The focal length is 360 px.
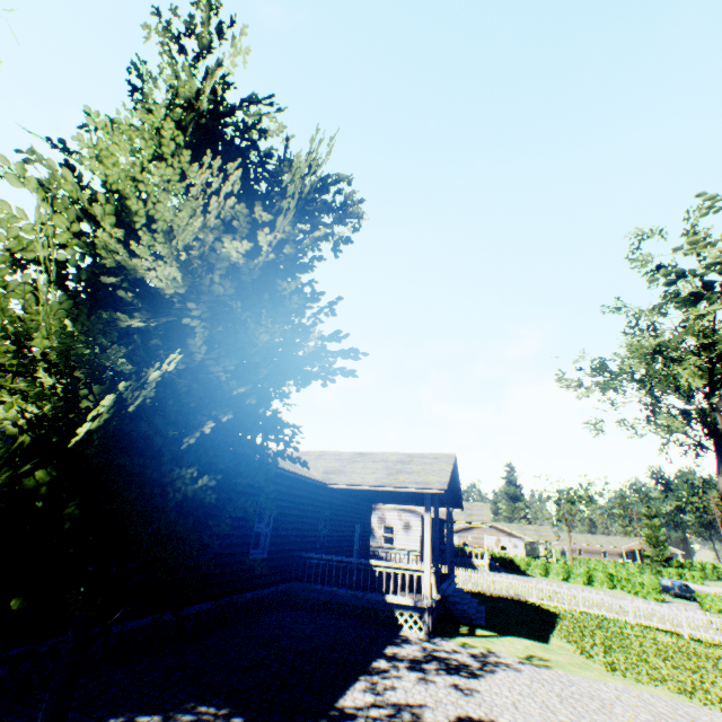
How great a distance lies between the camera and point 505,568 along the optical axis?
45.0 m

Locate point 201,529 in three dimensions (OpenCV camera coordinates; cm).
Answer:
(-134, 141, 302)

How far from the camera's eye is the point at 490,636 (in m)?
12.3

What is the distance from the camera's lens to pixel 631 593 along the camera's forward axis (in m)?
38.1

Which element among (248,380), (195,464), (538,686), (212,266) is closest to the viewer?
(195,464)

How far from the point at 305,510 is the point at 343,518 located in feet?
14.9

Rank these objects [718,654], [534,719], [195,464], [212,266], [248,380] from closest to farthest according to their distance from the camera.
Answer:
[195,464], [248,380], [212,266], [534,719], [718,654]

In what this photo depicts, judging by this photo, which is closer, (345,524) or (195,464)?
(195,464)

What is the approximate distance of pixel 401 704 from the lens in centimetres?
675

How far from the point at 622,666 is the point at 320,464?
1244 cm

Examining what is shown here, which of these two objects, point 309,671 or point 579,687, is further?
point 579,687

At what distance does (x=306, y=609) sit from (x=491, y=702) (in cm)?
658

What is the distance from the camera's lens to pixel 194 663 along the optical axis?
23.1 ft

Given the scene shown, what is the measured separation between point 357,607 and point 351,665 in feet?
23.3

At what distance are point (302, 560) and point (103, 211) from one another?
13.2 meters

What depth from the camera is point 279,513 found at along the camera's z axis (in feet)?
41.2

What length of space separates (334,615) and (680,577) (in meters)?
85.9

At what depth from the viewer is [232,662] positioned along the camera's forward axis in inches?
286

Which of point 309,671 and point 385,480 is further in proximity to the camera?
point 385,480

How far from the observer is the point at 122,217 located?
3.53 meters

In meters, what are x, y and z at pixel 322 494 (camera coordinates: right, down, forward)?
(-1.72, 5.92, 15.98)

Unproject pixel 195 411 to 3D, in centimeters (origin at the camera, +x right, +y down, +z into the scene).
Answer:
(-126, 38, 276)

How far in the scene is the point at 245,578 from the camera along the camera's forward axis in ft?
34.8
